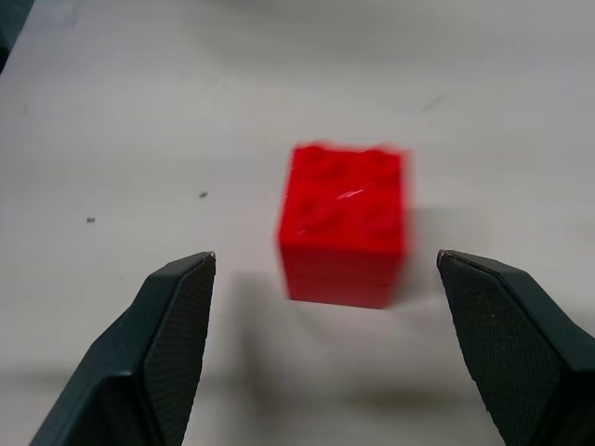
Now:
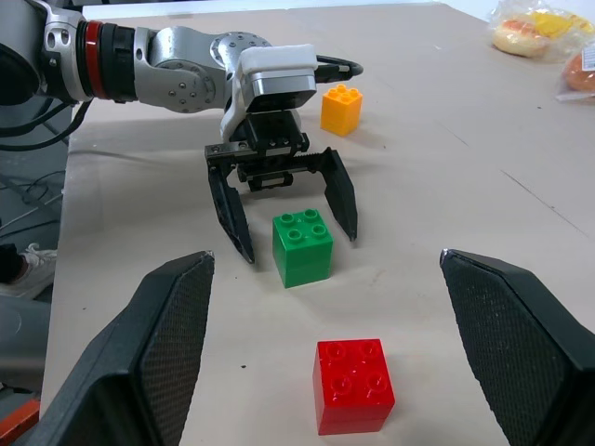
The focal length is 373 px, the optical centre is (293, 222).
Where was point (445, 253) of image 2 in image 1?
on the gripper
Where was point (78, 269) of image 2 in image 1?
[27, 51]
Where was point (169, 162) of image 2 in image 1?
out of view
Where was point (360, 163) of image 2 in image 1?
out of view
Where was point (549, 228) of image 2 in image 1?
out of view
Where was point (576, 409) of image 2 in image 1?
on the gripper
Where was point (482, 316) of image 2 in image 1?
on the gripper
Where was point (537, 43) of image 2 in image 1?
out of view
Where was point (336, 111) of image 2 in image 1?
out of view
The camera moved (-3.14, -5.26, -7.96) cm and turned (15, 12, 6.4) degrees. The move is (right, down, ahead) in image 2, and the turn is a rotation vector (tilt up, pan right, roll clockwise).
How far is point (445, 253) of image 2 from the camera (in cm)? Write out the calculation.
In image 1: it moves with the camera, so can't triangulate
Depth ≈ 10.1 cm
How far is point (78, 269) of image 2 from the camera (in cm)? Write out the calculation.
In image 1: (27, 51)
Lens distortion: small
Without the rotation = (27, 51) rotated by (-15, -12, -6.4) degrees = (-99, 175)
Shift in x = -99 − 78 = -177 px
Pixels from centre = -99 − 293 = -392 px
Depth = (focal length × move right − pixels from centre × move ahead) / shift = (373 × (-3.14) − (-392) × (-7.96)) / (-177) = (-1171.22 − 3120.32) / (-177) = -4291.54 / (-177) = 24.2 cm
